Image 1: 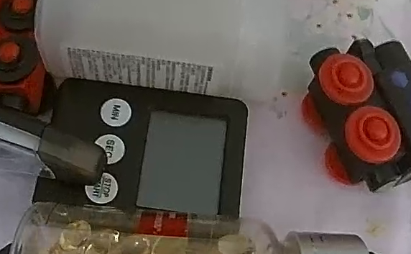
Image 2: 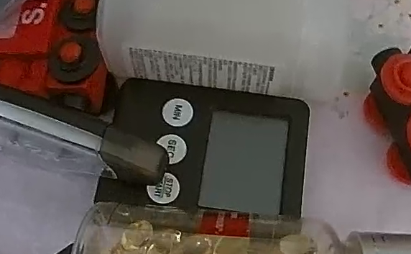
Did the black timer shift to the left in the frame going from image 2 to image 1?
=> yes
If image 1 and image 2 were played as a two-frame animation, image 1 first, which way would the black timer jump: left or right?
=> right
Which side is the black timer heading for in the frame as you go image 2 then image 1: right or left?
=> left
